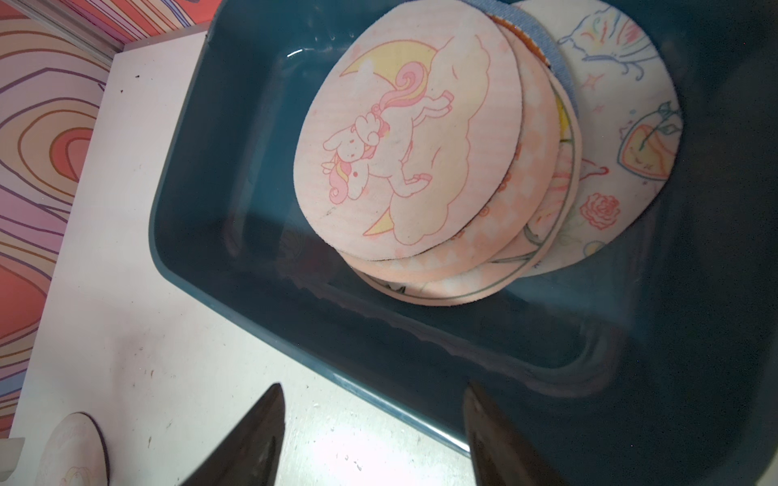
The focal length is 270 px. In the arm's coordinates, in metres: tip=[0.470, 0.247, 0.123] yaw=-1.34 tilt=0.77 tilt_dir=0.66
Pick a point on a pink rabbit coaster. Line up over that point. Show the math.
Pink rabbit coaster: pixel (409, 134)
Going straight down, the gripper lands at: (429, 358)
Offset right in the image ≈ -0.005 m
Offset up in the image ≈ 0.138 m
Image right, in the arm's axes = (cos(yaw), sin(yaw)) = (cos(-1.34), sin(-1.34)) = (0.229, -0.973)
Image up, in the arm's axes = (-sin(yaw), cos(yaw)) = (0.973, 0.229)
Move = offset right · image right + offset up · image up = -0.005 · (0.229, -0.973) + 0.138 · (0.973, 0.229) = (0.133, 0.036) m
Target = tip + move = (0.470, 0.247) + (0.133, 0.036) = (0.603, 0.283) m
Length of the move = √(0.133² + 0.036²) = 0.138 m
Lined up to begin with (within 0.02 m)? 0.138 ≥ 0.02, so no
